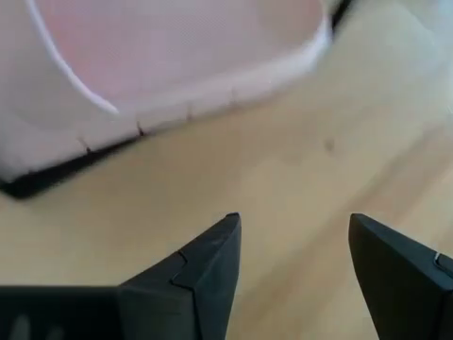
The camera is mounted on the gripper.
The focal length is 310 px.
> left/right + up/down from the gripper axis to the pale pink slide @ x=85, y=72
left 0.097 m; up 0.051 m
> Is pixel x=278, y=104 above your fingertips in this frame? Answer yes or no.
yes
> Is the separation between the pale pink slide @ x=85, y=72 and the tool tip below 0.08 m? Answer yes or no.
no
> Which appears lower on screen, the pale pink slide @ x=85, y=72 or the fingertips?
the fingertips
